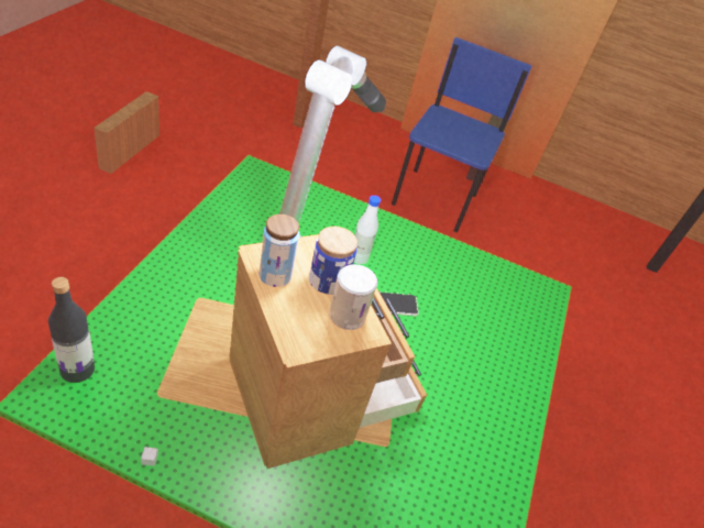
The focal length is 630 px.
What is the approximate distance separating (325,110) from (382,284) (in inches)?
22.72

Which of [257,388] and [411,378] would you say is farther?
[411,378]

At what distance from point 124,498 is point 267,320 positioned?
1.328 metres

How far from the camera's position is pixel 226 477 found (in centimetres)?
135.5

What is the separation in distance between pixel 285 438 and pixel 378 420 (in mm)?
275

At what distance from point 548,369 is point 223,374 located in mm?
884

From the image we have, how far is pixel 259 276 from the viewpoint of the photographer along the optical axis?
4.125ft

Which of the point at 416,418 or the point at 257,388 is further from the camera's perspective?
the point at 416,418

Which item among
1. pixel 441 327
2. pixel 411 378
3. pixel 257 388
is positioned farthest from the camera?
pixel 441 327

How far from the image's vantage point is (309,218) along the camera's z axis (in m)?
2.000

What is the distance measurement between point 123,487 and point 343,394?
4.196 ft

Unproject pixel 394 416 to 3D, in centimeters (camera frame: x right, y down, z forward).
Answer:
(10.2, 36.7, 151.4)

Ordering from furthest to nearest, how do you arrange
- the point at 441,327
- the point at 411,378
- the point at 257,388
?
the point at 441,327, the point at 411,378, the point at 257,388

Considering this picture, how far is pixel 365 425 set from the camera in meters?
1.486

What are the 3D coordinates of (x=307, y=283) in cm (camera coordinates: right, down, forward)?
(-9.0, 3.9, 126.9)

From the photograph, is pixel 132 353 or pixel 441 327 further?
pixel 441 327

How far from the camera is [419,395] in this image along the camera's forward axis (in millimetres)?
1504

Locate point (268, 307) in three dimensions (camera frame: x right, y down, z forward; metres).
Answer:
(-0.160, 0.083, 1.206)

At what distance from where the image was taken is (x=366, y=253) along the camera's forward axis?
186.9 cm

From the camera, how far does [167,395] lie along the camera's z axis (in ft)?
4.811

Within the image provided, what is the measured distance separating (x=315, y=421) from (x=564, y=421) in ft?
5.746

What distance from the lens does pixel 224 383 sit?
4.981 feet

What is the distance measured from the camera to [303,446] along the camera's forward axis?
54.01 inches
